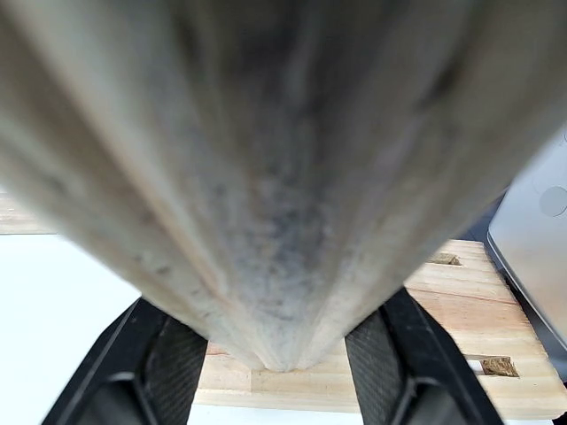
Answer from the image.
[request] Is the board seen at (461,293) more distant from the camera than 32cm?
[reply] No.
[request] What's the camera depth reading for the spot at (404,16) in centimetres?
[reply] The depth is 2.7cm.
[request] Find the distance between the spot at (404,16) and the board seen at (461,293). I need it in centimetres.
[reply] Around 15.9cm.
[request] How far off is the spot at (230,74) from the spot at (505,336) in centimetres?
[reply] Around 17.3cm.
[request] Estimate the camera's range to the spot at (97,370). I need it in centimetres.
[reply] Close to 5.5cm.
[request] What distance is the spot at (78,18) from the camera at in centimetres?
[reply] Roughly 2.7cm from the viewpoint.
